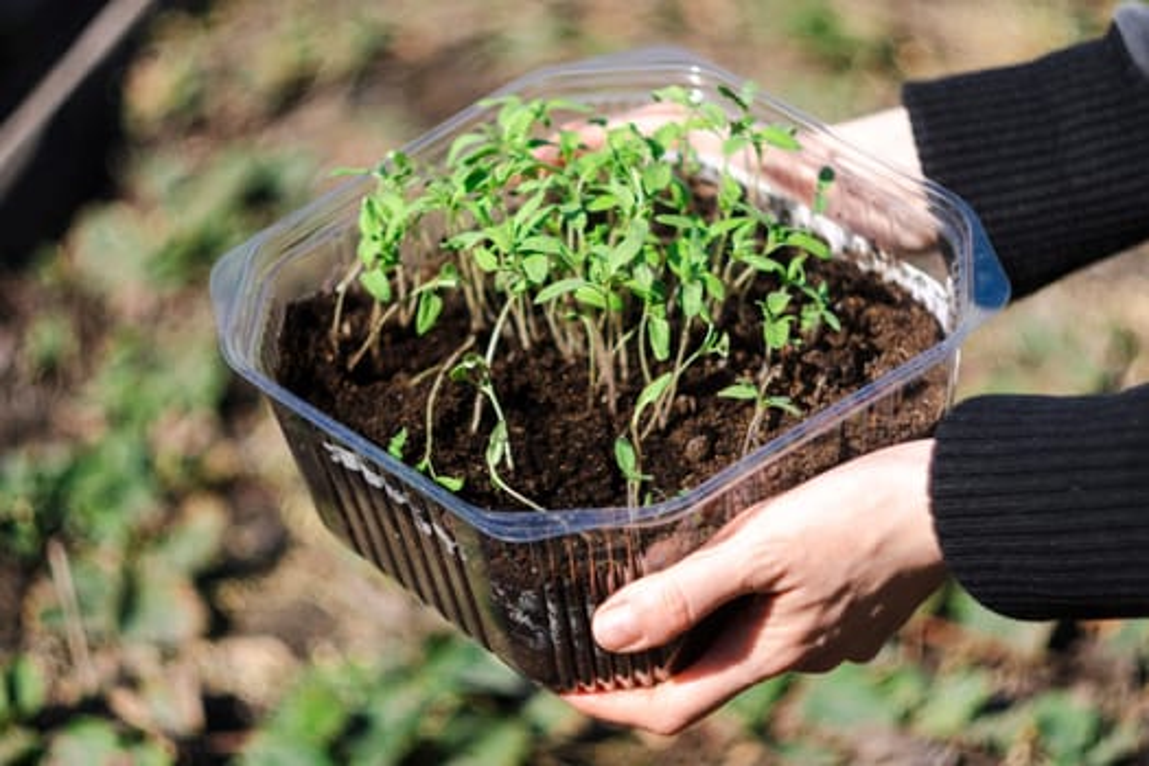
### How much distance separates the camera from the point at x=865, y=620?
88.9 centimetres.

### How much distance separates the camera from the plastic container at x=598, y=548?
80.4 centimetres.

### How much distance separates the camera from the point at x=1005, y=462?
83.5 centimetres.

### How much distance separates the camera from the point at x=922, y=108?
93.1 centimetres.

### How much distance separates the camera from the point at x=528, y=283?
82.9 centimetres.

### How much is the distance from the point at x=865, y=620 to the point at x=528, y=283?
It's about 18.3 centimetres.

